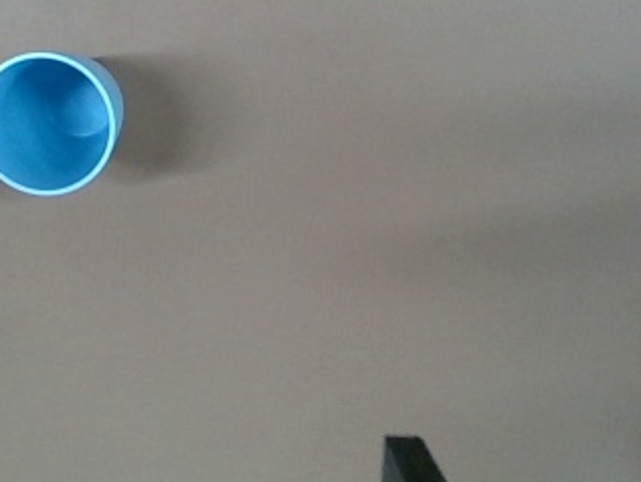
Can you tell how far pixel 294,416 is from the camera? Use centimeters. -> Depth: 58.8 cm.
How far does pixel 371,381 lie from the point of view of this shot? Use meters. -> Depth: 0.586 m.
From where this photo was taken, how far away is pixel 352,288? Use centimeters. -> 56.3 cm.
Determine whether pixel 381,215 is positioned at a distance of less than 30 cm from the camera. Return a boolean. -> false
